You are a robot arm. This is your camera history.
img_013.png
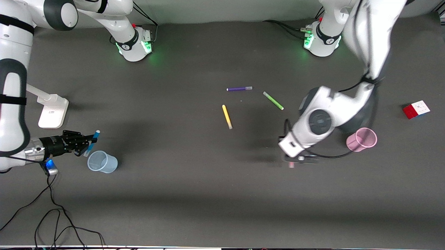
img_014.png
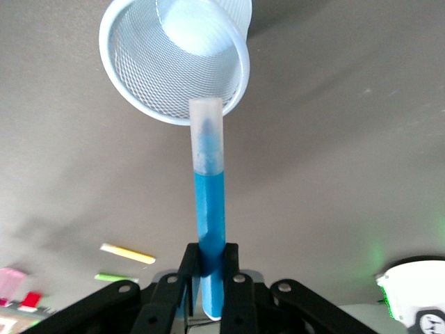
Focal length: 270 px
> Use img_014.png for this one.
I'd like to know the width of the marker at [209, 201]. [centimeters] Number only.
1.5
